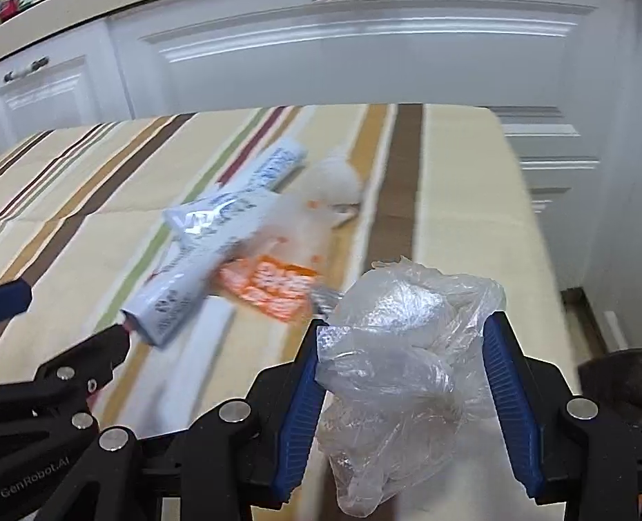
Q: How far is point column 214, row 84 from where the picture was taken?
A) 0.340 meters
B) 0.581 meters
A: B)
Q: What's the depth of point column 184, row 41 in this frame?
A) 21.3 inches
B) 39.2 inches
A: A)
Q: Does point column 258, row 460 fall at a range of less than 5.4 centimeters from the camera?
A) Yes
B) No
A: B)
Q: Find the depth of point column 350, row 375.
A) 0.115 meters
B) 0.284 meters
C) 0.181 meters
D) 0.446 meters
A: A)
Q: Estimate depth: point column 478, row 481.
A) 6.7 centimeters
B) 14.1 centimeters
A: B)
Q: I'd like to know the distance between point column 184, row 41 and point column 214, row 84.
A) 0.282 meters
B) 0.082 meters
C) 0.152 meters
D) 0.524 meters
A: B)
